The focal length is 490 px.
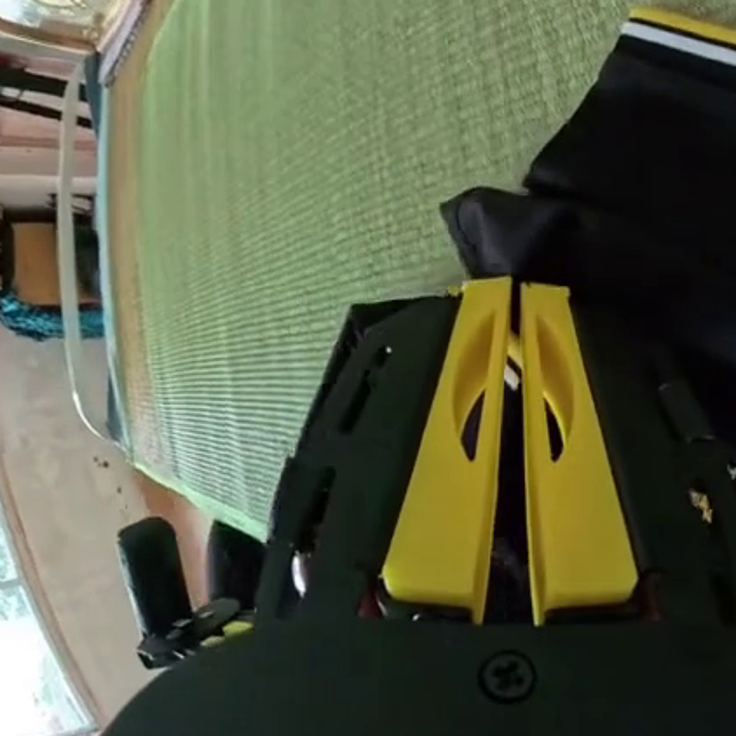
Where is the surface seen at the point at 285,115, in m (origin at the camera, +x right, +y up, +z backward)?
(-0.075, 0.196, -0.361)

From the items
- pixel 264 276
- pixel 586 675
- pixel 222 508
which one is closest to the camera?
pixel 586 675

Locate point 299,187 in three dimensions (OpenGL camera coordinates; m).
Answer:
(-0.056, 0.132, -0.354)

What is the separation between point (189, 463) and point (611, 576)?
2.137 ft

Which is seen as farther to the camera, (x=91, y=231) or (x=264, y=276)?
(x=91, y=231)

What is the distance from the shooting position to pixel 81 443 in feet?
9.261

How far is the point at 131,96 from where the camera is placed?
29.47 inches

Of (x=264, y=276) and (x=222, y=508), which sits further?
(x=222, y=508)

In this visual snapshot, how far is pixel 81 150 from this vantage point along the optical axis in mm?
1734

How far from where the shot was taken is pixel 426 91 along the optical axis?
9.64 inches

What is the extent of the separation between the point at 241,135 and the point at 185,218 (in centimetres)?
16.5

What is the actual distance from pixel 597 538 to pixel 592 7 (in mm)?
216

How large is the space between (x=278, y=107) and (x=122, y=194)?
0.569 meters

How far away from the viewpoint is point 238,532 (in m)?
0.539

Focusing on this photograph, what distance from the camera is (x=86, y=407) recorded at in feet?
3.226

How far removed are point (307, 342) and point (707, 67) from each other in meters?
0.308

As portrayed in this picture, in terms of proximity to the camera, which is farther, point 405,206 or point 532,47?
point 405,206

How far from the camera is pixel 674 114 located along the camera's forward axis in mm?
138

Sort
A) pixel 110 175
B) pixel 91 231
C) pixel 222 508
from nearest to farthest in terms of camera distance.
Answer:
pixel 222 508 < pixel 110 175 < pixel 91 231

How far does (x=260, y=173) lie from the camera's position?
399 mm

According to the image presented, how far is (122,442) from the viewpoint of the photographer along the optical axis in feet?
3.165

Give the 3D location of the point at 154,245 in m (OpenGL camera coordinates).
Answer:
(-0.309, 0.161, -0.662)
